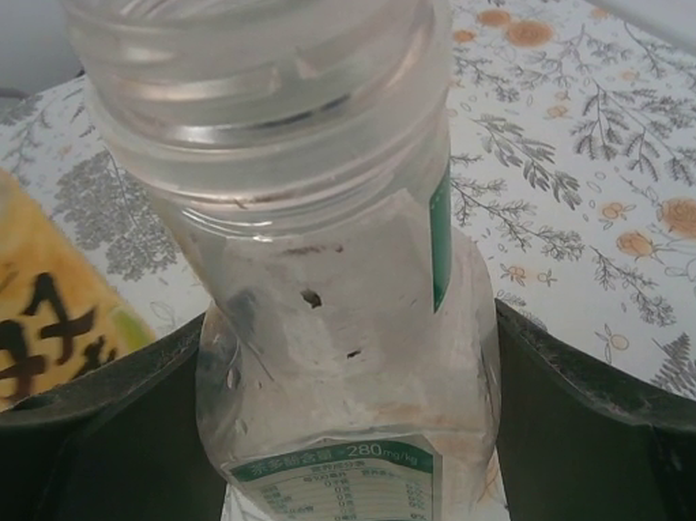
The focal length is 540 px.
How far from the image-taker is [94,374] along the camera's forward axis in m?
0.09

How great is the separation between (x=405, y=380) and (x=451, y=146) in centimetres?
30.4

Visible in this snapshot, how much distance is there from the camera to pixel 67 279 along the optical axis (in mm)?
160

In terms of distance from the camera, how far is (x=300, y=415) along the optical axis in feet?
0.33

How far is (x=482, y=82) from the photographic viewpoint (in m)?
0.41

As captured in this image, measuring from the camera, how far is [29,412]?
7.1 cm

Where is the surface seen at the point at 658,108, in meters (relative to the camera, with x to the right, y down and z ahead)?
(0.219, -0.107, 0.362)

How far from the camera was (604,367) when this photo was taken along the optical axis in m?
0.09

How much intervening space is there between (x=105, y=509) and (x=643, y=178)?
0.34 meters

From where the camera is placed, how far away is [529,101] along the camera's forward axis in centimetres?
39.0

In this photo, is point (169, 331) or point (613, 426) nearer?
point (613, 426)

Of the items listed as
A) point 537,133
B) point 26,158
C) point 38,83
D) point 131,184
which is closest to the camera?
point 537,133

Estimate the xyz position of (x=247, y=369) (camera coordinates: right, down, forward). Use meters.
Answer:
(-0.019, 0.021, 0.104)

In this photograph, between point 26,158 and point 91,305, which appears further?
point 26,158

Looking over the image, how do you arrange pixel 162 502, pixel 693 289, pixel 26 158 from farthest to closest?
pixel 26 158
pixel 693 289
pixel 162 502

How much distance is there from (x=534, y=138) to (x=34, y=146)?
0.41 metres

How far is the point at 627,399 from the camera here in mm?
78

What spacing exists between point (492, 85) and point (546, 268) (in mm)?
180

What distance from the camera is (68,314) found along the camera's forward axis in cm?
15.9

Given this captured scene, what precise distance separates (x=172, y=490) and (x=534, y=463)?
6.5 cm

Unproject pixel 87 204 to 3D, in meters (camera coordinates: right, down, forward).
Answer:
(-0.193, -0.042, 0.404)

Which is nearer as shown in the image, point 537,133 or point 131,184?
point 537,133
